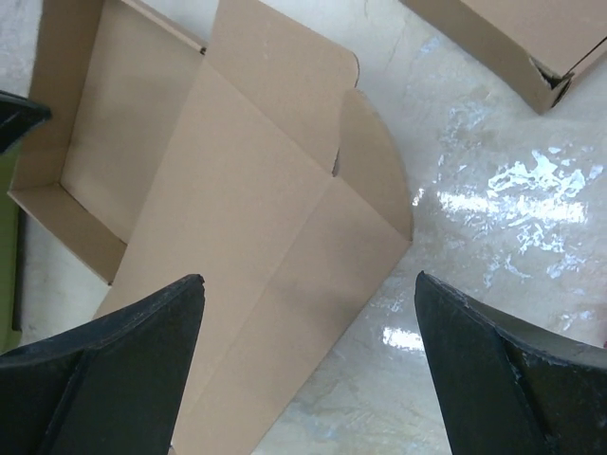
Q: Give me the depth of the box at 115,66.
A: Looks like 16.2 inches.
Q: Are my fingertips within 19 inches of the cardboard at 541,45? Write 1 for yes and 0 for no.
A: 1
Q: Determine the left-right offset of the box at 115,66 from the fingertips.
A: Roughly 8.5 inches left for the box at 115,66.
